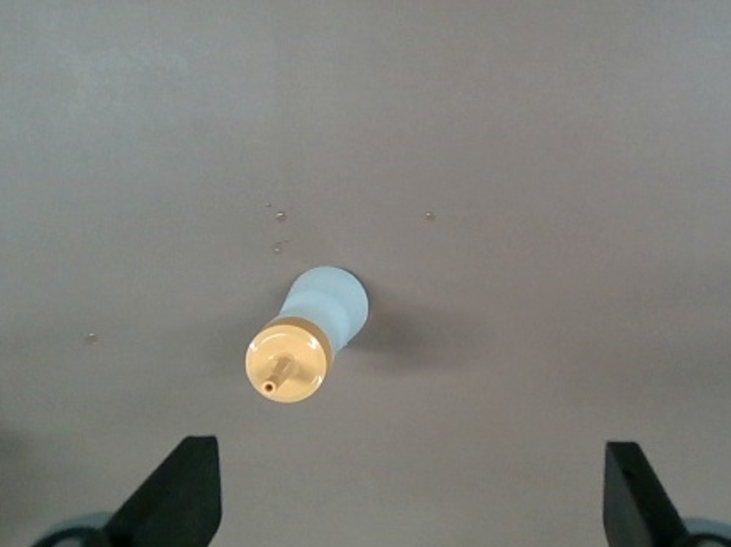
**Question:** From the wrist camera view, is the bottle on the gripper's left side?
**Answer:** Yes.

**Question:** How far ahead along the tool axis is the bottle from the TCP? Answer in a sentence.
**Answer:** The approach depth from the fingertips to the bottle is about 255 millimetres.

